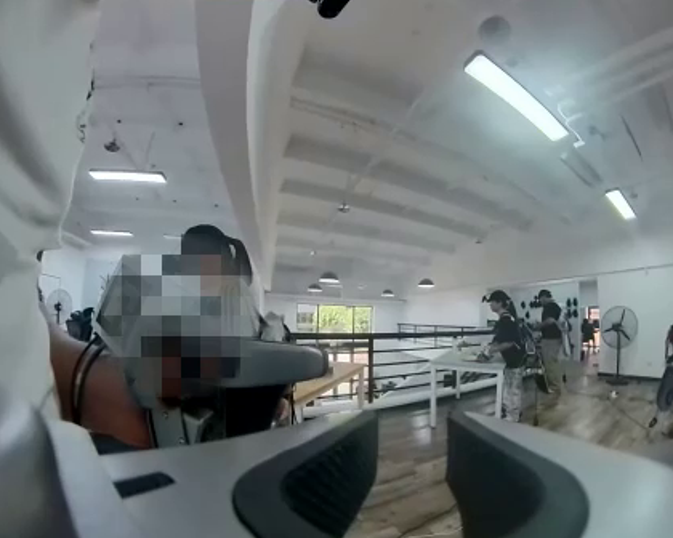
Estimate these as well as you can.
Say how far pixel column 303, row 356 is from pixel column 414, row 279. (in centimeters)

Best guess: 531.0 centimeters.

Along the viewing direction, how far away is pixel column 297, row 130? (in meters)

Roughly 3.153 meters from the viewpoint.

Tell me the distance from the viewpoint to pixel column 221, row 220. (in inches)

The camera is 254.7 inches from pixel column 221, row 220.

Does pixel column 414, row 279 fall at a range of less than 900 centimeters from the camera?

yes

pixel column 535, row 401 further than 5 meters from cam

no

